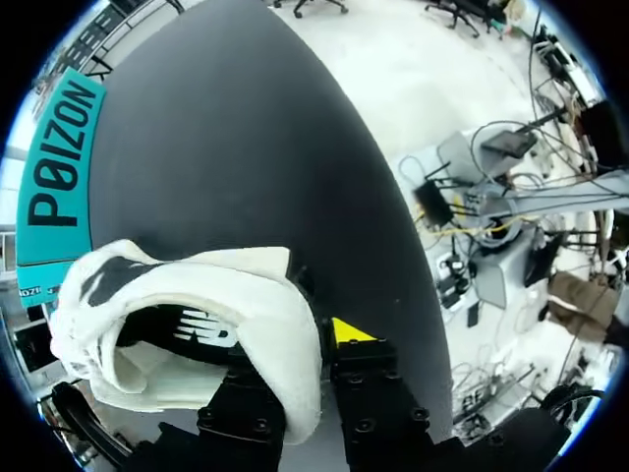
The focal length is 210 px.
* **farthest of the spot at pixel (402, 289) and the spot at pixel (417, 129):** The spot at pixel (417, 129)
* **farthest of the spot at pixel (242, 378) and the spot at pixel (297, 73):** The spot at pixel (297, 73)
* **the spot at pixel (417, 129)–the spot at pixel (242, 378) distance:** 119.4 centimetres
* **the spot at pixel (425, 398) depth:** 15.7 centimetres
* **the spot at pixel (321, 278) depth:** 15.9 centimetres
